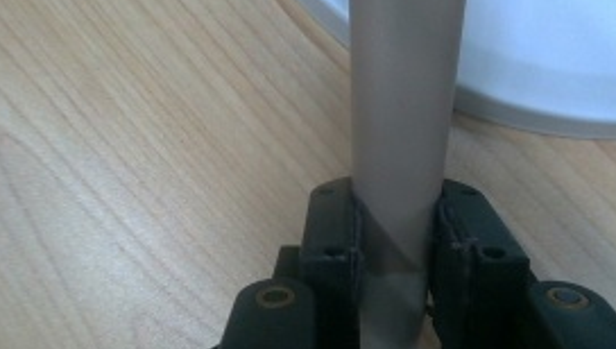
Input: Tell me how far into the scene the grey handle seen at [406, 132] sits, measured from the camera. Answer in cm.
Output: 7.8 cm
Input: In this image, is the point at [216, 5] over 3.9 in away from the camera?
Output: Yes
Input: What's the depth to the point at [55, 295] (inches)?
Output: 4.9 in
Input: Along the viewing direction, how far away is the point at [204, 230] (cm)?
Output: 12.5 cm
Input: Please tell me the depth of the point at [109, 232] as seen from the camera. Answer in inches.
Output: 5.0 in
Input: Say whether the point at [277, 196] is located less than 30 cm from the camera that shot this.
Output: Yes
